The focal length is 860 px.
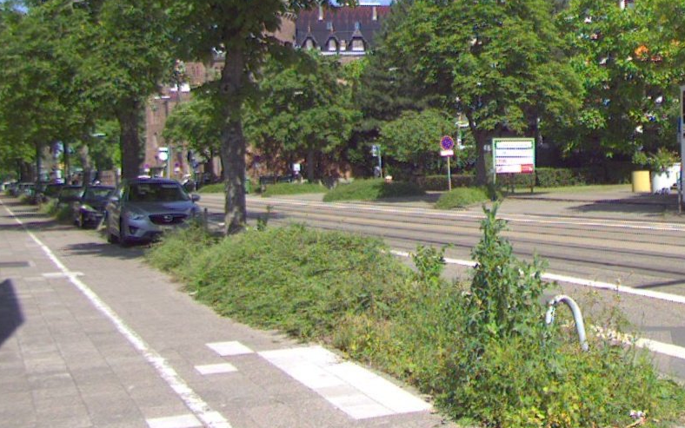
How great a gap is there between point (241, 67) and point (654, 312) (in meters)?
9.02

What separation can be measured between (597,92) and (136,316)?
5155cm

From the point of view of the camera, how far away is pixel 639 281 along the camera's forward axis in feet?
34.4

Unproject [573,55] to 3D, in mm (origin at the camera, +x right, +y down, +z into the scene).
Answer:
(12878, -8555, 46395)

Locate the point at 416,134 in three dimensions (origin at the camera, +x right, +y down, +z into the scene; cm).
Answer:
(485, -490, 5508)

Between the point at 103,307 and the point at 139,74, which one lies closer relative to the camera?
the point at 103,307

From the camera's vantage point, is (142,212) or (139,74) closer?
(142,212)

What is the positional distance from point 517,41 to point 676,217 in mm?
16160

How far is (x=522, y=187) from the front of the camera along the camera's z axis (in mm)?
43004

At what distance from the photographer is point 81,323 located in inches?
356

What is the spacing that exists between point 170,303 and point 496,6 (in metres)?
29.9

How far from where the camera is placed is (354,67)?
6679 centimetres

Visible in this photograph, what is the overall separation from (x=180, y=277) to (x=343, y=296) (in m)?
4.42

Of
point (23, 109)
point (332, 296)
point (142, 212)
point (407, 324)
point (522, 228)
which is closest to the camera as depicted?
point (407, 324)

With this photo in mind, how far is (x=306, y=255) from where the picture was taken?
10002mm

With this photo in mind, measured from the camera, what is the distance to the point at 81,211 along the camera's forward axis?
2995 cm

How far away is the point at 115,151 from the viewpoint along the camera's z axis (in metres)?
27.2

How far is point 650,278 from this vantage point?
10709mm

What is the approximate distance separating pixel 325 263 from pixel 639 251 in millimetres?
6647

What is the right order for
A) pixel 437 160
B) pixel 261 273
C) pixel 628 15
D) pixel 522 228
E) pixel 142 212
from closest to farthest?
pixel 261 273 < pixel 522 228 < pixel 142 212 < pixel 628 15 < pixel 437 160

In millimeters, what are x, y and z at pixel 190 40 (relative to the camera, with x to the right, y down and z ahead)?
(-2406, -2725, 14428)

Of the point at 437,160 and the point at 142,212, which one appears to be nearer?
the point at 142,212

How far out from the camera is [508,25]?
36696mm
